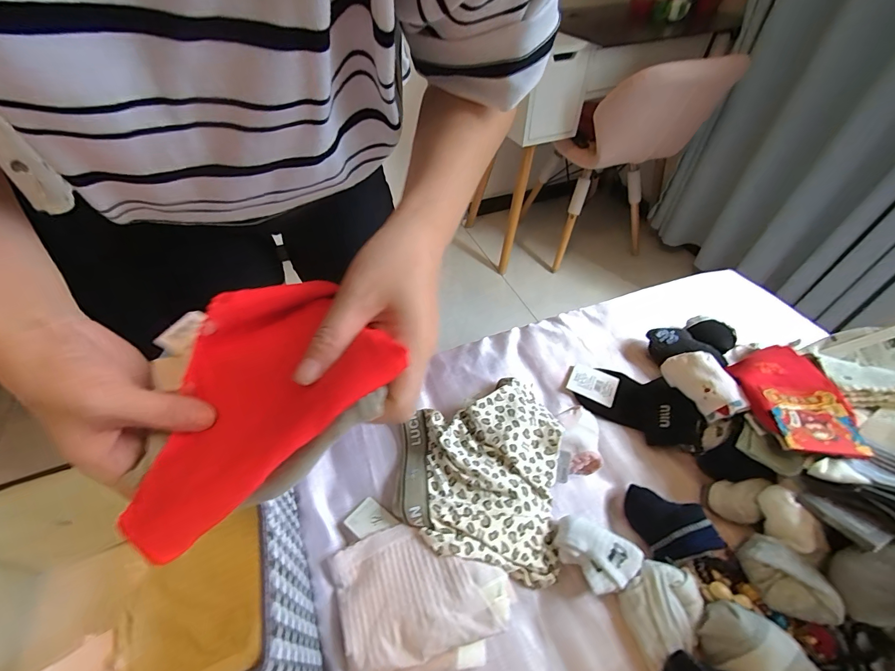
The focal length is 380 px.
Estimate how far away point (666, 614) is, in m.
0.339
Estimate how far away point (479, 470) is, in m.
0.417
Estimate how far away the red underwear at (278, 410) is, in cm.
21.2
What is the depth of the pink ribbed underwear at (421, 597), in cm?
35.9
